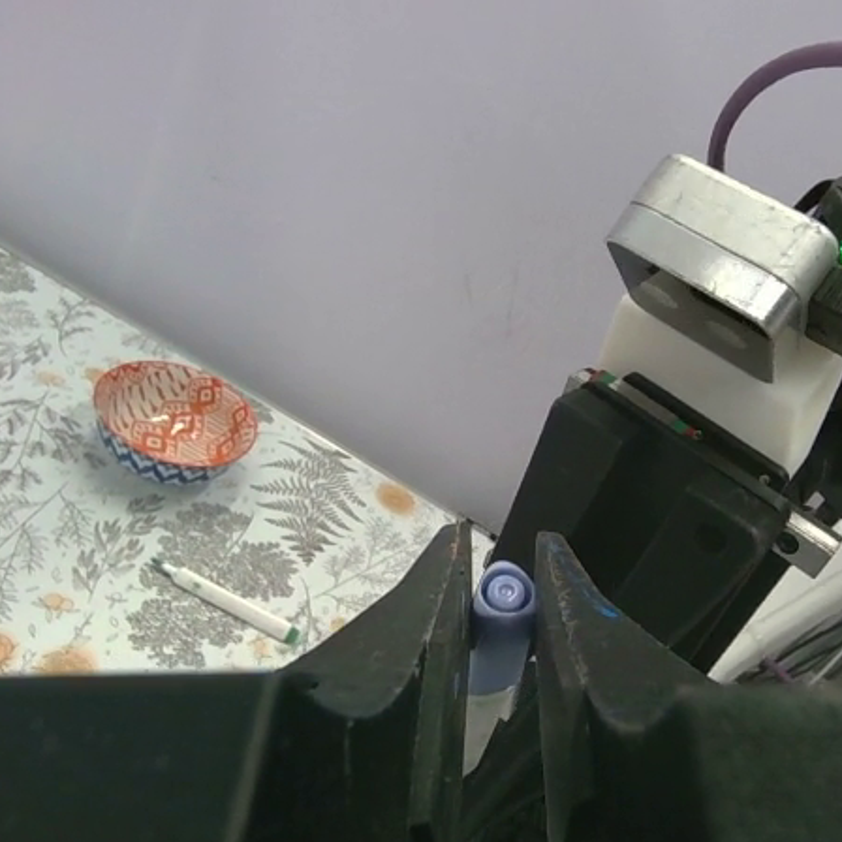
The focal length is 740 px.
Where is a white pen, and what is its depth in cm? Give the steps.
Position in the image: (258, 619)
Edge pixels: (153, 562), (298, 638)
Size in the image = sqrt((298 - 153)^2 + (638 - 562)^2) = 164 px
Real size: about 11.0 cm
Depth = focal length * real size / size in the image = 740 * 11.0 / 164 = 49.6 cm
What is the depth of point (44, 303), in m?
0.618
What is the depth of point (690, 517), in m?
0.166
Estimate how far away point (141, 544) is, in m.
0.503
